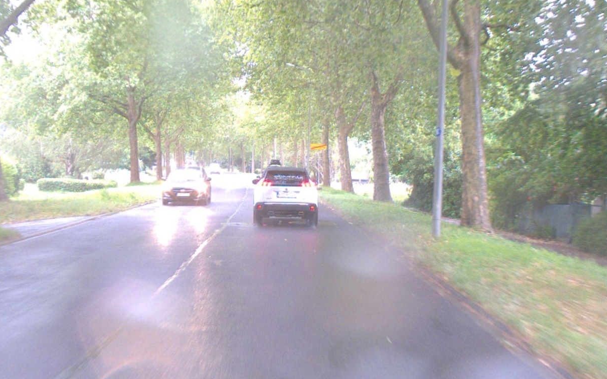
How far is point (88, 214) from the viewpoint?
24272 mm

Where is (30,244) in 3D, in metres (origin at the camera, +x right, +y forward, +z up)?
(-5.37, 16.06, -1.02)

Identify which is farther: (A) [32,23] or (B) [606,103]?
(A) [32,23]

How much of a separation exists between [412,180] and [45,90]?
84.2 feet

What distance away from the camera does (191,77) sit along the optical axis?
5952cm

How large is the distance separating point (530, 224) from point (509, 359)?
28.9 m

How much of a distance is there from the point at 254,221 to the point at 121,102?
38.1 metres

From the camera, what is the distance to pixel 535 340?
7.20 meters

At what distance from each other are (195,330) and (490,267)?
5724 mm

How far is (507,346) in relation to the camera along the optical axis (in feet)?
23.4

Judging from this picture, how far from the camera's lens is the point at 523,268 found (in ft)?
37.7

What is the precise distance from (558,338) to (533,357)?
0.86 ft

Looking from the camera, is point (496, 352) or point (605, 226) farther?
point (605, 226)

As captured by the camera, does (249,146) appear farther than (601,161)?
No

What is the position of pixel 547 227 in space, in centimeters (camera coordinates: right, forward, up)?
(963, 3199, -143)

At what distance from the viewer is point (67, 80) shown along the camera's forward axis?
48809 millimetres

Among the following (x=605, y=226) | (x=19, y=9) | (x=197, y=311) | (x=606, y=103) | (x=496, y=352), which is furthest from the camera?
(x=19, y=9)

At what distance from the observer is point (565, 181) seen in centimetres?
2919

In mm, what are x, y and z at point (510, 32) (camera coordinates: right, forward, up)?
(6063, 23615, 4376)

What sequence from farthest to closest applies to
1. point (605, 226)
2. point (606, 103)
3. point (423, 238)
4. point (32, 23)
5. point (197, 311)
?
1. point (32, 23)
2. point (605, 226)
3. point (606, 103)
4. point (423, 238)
5. point (197, 311)

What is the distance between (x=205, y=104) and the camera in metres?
71.9

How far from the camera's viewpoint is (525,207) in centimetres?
3458

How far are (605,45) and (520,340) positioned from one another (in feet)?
41.6
